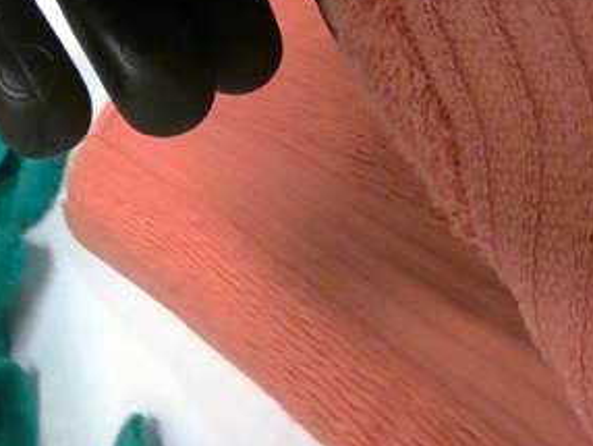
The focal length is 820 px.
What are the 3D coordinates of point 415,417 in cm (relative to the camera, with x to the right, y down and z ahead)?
(2.5, 4.0, 17.7)

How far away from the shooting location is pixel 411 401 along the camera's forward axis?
17.8 centimetres

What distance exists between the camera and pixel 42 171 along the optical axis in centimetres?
32.5

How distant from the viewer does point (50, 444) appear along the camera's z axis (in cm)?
28.6

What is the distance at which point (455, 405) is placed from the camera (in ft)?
0.56

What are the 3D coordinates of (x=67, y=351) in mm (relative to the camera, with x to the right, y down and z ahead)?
(-83, 46, 295)

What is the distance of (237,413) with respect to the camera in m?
0.23

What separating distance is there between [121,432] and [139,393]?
0.01 m

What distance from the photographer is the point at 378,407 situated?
0.18 metres

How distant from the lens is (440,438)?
0.17 metres

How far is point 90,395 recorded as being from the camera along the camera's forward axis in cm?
27.6

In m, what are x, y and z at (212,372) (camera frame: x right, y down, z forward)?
(-0.024, 0.042, 0.237)

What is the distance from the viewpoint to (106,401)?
0.27m
